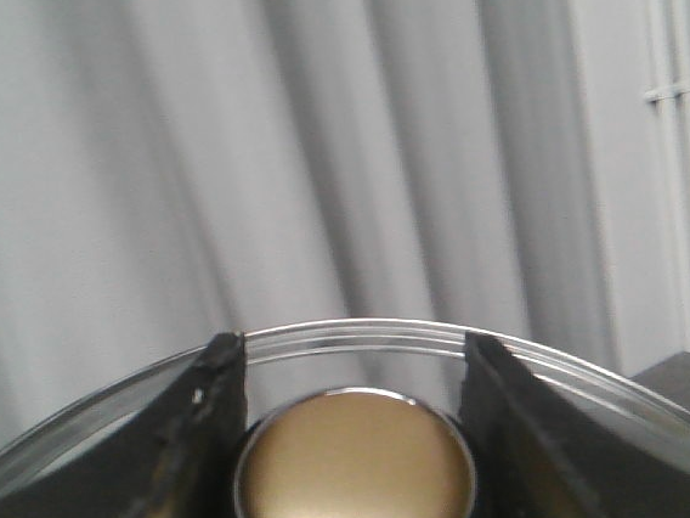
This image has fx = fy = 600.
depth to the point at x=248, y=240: 550mm
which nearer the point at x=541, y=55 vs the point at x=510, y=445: The point at x=510, y=445
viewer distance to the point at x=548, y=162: 727mm
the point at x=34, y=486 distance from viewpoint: 66mm
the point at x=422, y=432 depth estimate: 79mm
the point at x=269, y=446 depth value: 73mm
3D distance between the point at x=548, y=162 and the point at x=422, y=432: 705mm
